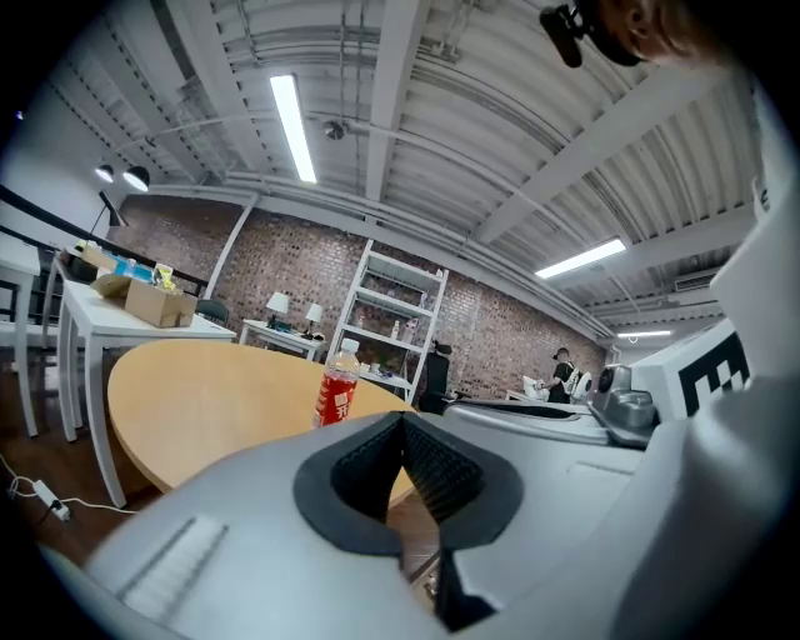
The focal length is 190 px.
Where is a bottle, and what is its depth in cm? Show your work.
Location: (340, 376)
Edges: (323, 380), (354, 389)
Apparent span = √((354 − 323)² + (389 − 380)²) = 32 px
Real span ≈ 5.5 cm
Depth = focal length × real span ÷ apparent span = 190 × 5.5 ÷ 32 = 32.7 cm
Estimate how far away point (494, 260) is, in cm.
257.2
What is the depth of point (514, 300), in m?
3.020
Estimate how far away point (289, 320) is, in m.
2.354
